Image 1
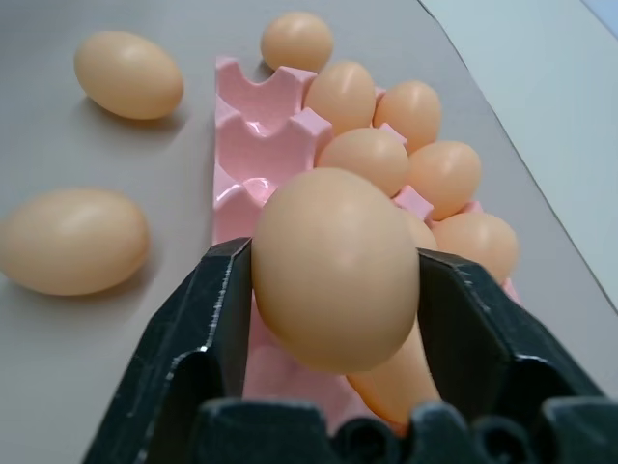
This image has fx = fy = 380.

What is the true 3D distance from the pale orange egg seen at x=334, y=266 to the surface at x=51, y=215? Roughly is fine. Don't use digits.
ten centimetres

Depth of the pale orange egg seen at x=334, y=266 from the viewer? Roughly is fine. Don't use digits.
eight centimetres

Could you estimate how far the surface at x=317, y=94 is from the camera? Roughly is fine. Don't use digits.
twenty centimetres

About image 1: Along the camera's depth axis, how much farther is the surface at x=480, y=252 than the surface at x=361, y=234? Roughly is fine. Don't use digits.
eight centimetres

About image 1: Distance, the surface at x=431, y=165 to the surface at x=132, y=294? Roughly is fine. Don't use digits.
fifteen centimetres

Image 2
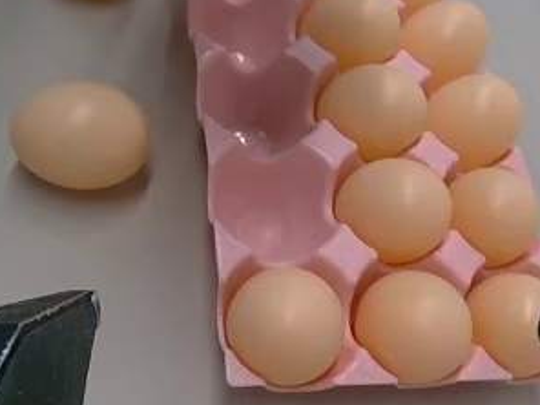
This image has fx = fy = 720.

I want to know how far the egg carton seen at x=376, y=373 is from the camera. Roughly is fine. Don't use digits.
twenty-three centimetres

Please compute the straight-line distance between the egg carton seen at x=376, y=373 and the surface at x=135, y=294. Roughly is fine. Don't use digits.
nine centimetres

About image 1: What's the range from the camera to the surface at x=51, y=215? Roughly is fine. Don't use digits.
thirteen centimetres

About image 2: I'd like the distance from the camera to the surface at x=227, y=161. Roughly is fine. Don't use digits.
twenty-six centimetres

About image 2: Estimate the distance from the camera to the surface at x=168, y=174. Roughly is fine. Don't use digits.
twenty-nine centimetres

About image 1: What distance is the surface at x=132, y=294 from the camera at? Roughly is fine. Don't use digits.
fifteen centimetres

